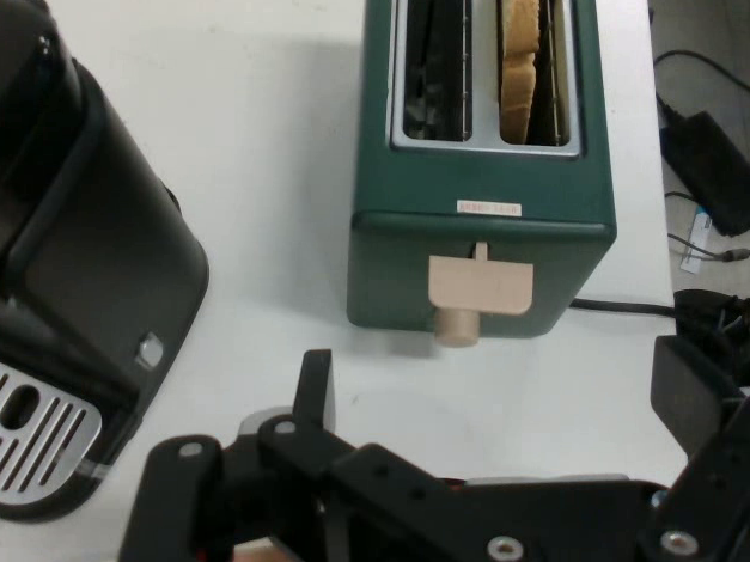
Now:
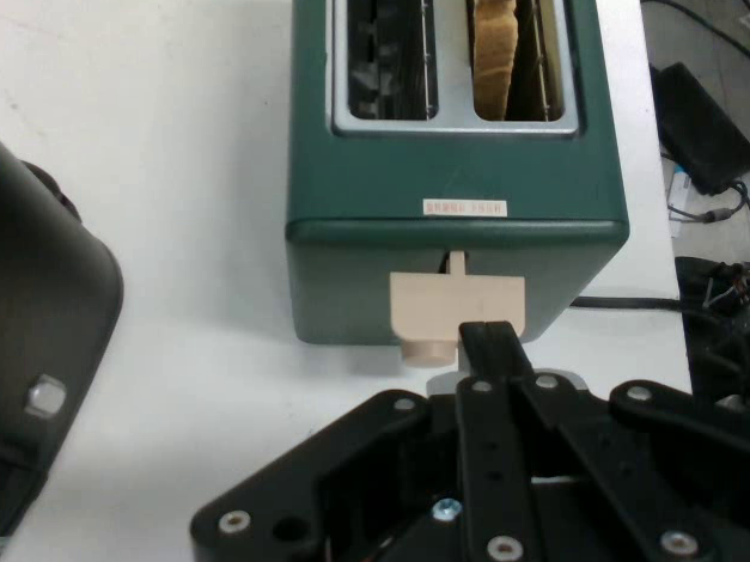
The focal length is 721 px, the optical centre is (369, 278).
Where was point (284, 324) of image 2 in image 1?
[337, 310]
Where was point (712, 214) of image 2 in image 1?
[730, 253]
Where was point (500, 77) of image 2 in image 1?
[521, 111]
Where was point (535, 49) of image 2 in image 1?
[551, 92]
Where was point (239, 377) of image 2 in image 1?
[299, 351]
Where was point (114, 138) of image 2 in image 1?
[204, 153]
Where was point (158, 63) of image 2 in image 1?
[242, 94]
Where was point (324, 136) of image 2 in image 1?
[384, 150]
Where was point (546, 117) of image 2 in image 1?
[556, 144]
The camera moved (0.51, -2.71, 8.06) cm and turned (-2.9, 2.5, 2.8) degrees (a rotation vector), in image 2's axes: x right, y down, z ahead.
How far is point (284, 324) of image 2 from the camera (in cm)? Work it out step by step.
Same point in image 1: (337, 310)
Lens distortion: small
Without the rotation = (337, 310) rotated by (2.9, -2.5, -2.8) degrees = (306, 276)
Disparity in y = 276 − 324 = -48 px
Pixels from centre = 276 − 278 = -2 px
Depth = (focal length × move down − pixels from centre × move ahead) / disparity = (721 × (-2.71) − (-2) × 8.06) / (-48) = (-1953.91 − (-16.12)) / (-48) = -1937.79 / (-48) = 40.4 cm
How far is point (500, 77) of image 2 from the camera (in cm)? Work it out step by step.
Same point in image 1: (521, 111)
Lens distortion: small
Without the rotation = (521, 111) rotated by (2.9, -2.5, -2.8) degrees = (481, 67)
Disparity in x = 481 − 500 = -19 px
Pixels from centre = 481 − 369 = 112 px
Depth = (focal length × move right − pixels from centre × move ahead) / disparity = (721 × 0.51 − 112 × 8.06) / (-19) = (367.71 − 902.72) / (-19) = -535.01 / (-19) = 28.2 cm
